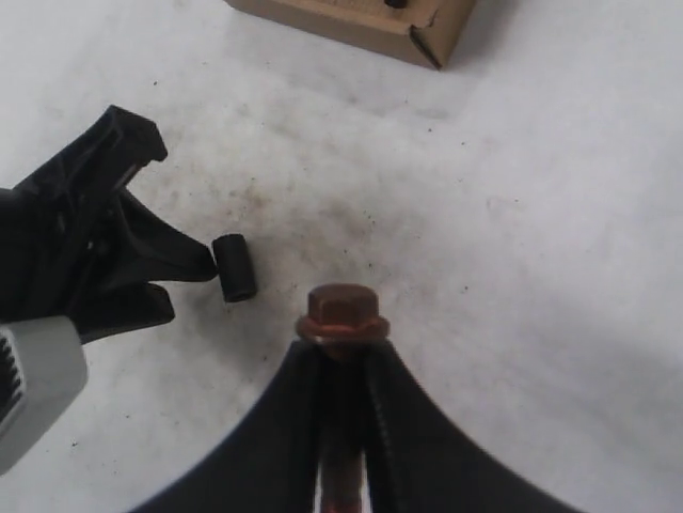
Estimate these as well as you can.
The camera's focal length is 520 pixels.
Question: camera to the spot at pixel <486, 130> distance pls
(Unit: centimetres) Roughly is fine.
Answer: 24

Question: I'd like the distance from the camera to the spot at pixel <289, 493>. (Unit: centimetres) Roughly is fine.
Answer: 6

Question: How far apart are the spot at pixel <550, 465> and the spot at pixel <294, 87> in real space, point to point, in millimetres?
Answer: 225

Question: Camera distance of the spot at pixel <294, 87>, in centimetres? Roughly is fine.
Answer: 30

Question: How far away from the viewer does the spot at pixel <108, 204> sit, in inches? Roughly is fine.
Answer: 8

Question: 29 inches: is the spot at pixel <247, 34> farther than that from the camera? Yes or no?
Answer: No.

